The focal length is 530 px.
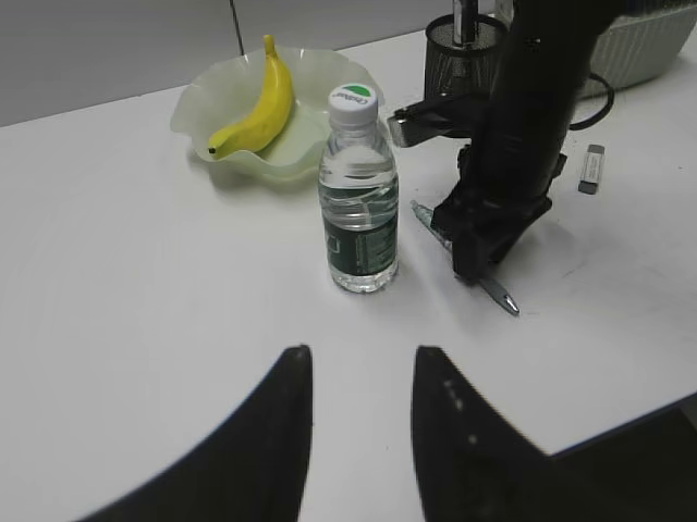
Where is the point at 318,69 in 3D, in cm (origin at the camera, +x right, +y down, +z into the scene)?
(-3.5, -19.9, 61.9)

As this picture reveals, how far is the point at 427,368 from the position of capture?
105 millimetres

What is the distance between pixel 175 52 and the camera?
0.653 metres

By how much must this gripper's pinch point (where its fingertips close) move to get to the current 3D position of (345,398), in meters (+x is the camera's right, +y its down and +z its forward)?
(-0.004, 0.080, 0.259)

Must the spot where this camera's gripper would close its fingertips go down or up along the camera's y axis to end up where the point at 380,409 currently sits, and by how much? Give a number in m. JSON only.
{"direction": "down", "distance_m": 0.086}

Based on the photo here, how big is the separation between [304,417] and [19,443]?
1.173ft

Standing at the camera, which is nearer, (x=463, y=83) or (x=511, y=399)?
(x=511, y=399)

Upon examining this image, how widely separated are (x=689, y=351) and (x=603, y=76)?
0.326m

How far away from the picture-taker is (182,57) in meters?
0.659

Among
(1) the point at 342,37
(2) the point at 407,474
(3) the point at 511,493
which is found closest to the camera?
(3) the point at 511,493

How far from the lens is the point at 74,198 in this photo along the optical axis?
1.783 feet

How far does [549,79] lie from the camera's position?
312 mm

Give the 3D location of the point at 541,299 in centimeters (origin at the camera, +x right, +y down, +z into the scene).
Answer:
(15.4, 4.7, 42.9)

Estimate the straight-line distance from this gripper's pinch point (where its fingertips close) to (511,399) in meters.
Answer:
0.287

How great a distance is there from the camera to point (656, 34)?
56.0 centimetres

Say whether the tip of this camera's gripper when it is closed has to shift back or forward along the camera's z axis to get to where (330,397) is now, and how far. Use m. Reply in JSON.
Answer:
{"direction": "forward", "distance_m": 0.260}

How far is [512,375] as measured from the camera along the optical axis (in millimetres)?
385

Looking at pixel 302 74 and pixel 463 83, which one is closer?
pixel 463 83

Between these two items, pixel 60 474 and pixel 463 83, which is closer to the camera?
pixel 60 474

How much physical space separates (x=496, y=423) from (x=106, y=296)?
434 millimetres

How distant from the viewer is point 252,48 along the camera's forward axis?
68.7cm

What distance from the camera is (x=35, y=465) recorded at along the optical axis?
35.8cm

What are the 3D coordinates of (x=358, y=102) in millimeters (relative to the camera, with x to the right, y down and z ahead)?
(6, -86, 332)

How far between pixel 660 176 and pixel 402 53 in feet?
1.158

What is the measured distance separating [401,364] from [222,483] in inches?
13.28

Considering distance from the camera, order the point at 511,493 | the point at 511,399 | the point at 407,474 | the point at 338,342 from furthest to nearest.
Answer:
1. the point at 338,342
2. the point at 511,399
3. the point at 407,474
4. the point at 511,493

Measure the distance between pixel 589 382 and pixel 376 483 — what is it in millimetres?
166
